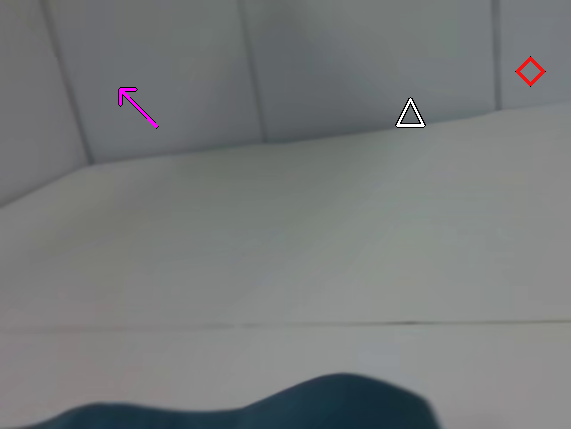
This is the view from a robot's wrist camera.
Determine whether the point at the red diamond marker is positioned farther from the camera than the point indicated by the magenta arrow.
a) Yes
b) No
b) No
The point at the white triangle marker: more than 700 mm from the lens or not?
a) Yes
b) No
a) Yes
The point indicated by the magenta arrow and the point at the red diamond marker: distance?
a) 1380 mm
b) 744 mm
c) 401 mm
b) 744 mm
